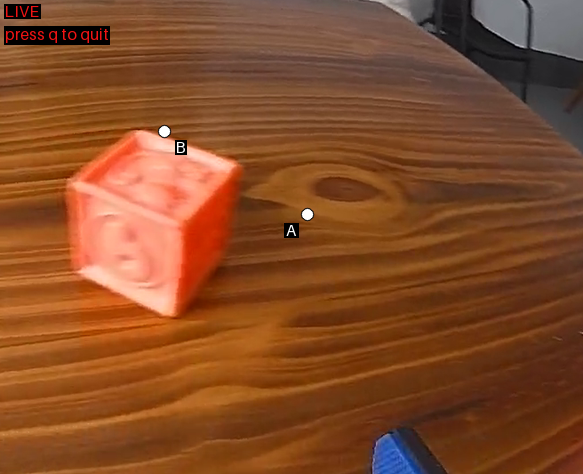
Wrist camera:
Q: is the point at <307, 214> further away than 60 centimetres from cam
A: nope
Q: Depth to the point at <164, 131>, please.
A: about 34.9 centimetres
